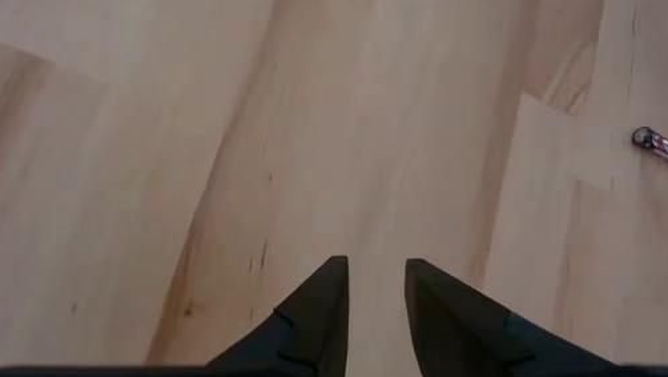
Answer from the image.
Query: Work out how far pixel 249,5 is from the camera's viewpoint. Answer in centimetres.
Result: 19
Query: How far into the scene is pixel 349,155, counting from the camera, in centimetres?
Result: 20
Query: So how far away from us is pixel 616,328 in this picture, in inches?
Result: 9
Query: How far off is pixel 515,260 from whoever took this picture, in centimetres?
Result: 22
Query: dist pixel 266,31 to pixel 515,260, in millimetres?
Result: 165
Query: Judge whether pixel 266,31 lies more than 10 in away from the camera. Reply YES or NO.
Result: NO
